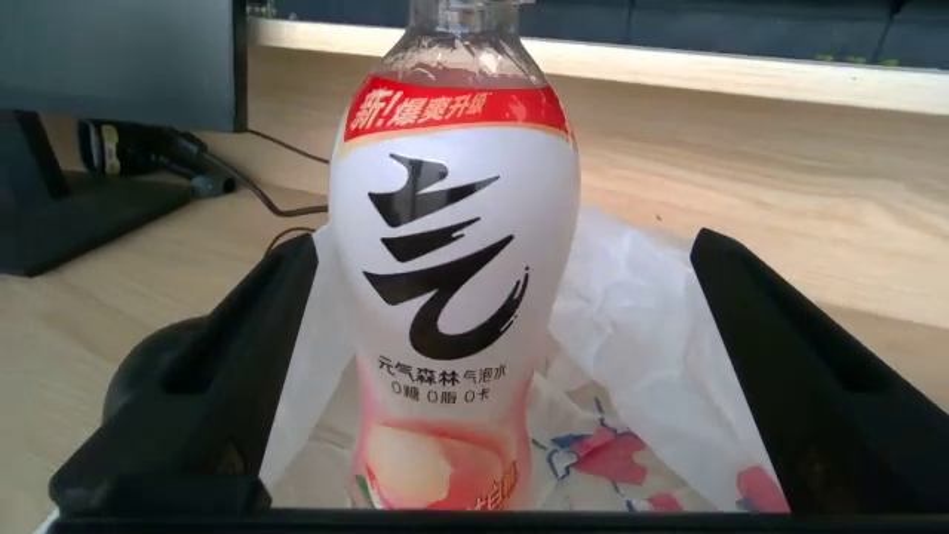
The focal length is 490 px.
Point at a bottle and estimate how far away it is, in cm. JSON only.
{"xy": [455, 165], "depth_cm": 10.0}
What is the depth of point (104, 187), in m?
0.488
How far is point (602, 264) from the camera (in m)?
0.281
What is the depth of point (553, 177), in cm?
11.0
